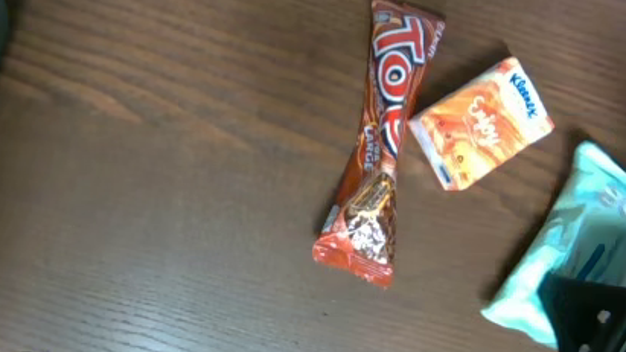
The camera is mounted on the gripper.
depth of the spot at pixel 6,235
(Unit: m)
0.301
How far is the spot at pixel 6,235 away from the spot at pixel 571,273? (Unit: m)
0.357
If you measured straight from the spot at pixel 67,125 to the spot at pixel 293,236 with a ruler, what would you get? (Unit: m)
0.162
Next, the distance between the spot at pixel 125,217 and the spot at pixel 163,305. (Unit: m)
0.062
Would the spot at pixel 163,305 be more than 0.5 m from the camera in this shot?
no
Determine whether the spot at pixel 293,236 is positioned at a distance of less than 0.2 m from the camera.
no
